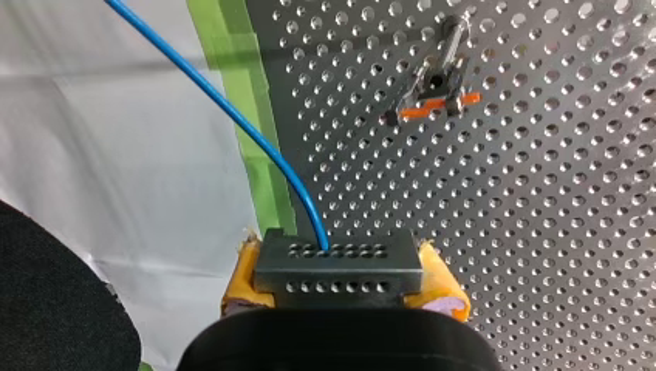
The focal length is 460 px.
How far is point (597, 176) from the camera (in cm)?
34.4
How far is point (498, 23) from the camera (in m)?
0.312
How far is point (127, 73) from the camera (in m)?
0.427
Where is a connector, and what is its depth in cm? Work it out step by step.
Location: (338, 255)
Edge pixels: (254, 268), (421, 268)
Apparent size = 421 - 254 = 167 px
Real size ≈ 4.0 cm
Depth = focal length * real size / apparent size = 460 * 4.0 / 167 = 11.0 cm
